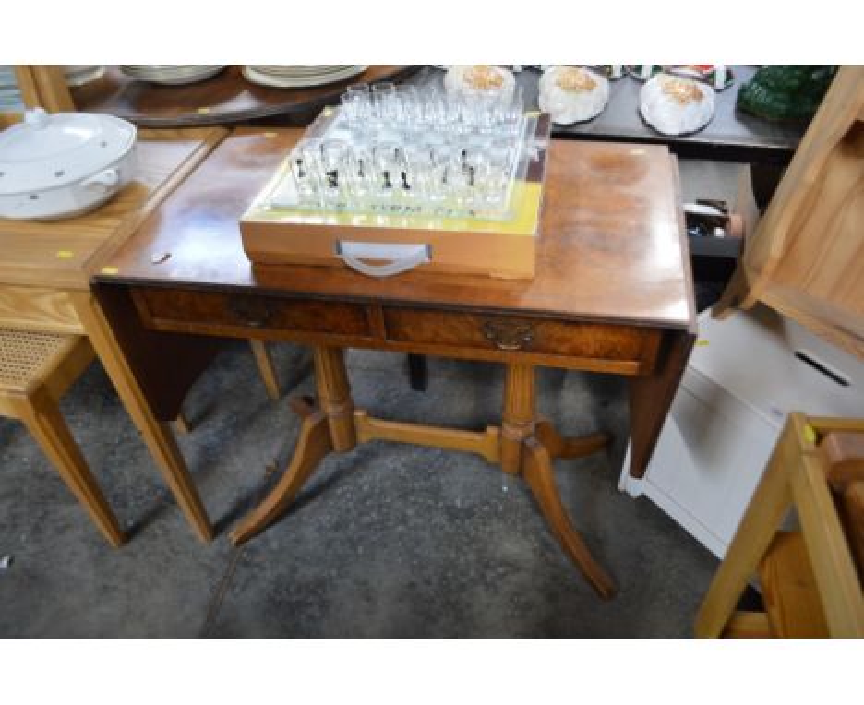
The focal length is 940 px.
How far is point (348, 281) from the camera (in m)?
1.40
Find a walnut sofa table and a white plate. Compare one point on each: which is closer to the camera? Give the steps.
Walnut sofa table: pixel (427, 312), depth ≈ 139.6 cm
White plate: pixel (300, 71), depth ≈ 187.4 cm
Comparison: 139.6 < 187.4
Answer: walnut sofa table
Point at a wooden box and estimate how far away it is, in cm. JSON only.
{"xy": [407, 231], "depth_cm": 134.4}
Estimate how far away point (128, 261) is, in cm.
146.9
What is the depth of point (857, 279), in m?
1.50
